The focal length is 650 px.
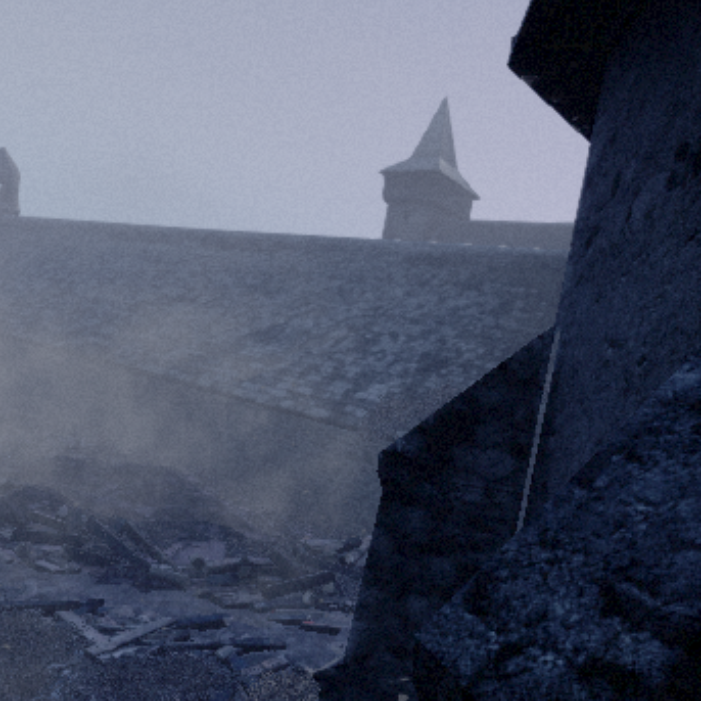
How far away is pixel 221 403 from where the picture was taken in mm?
21219

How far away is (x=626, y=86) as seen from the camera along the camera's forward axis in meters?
4.31

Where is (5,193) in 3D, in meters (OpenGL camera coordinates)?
(-21.35, 9.40, -48.73)

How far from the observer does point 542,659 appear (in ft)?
4.39

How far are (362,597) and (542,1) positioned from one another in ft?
14.3

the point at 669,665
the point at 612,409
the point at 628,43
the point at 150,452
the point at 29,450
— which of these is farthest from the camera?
the point at 150,452

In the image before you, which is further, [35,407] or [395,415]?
[35,407]

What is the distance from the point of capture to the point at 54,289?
110 ft

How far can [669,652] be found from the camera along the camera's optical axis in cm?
115

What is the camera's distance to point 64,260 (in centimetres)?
3665

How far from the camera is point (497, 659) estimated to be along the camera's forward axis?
1419mm

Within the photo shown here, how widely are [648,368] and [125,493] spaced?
15222mm

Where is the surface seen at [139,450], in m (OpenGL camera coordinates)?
(-6.56, -3.38, -22.29)

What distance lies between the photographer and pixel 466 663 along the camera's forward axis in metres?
1.47

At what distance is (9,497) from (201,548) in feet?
14.3

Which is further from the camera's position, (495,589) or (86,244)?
(86,244)

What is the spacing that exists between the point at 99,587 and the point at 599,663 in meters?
12.1

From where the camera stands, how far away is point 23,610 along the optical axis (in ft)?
32.7

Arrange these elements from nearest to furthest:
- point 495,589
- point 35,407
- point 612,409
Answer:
point 495,589 → point 612,409 → point 35,407

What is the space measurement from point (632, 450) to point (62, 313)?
31.5 metres

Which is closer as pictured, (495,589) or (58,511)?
(495,589)

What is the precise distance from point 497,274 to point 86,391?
15.8 metres

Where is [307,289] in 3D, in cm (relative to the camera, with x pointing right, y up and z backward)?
(-134, 203, -2489)
